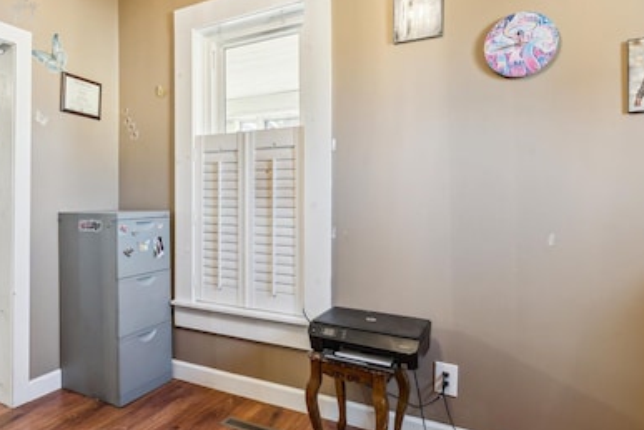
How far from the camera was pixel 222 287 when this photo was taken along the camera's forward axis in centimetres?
237

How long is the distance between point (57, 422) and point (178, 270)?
102 cm

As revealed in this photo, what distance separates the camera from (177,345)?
2.51m

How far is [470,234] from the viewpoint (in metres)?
1.96

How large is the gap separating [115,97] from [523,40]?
2.25 metres

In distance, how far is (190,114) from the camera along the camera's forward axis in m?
2.43

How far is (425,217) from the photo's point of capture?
202cm

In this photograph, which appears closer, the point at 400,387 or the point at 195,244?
the point at 400,387

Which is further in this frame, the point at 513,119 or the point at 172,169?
the point at 172,169

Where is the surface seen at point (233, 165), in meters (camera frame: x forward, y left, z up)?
(2.34, 0.51, 0.27)

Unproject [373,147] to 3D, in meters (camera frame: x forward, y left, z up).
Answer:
(2.10, -0.21, 0.31)

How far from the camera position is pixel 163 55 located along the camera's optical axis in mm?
2549

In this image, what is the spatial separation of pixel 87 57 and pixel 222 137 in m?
1.02

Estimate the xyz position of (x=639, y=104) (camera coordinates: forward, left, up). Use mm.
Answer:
(1779, -1088, 382)

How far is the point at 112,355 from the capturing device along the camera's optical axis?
210 centimetres

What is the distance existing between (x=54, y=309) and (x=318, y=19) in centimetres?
215

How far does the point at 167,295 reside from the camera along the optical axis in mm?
2450

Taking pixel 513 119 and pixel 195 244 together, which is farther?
pixel 195 244

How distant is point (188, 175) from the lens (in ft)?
7.99

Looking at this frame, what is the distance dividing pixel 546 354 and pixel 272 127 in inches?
63.6

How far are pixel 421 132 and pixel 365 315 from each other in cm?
85
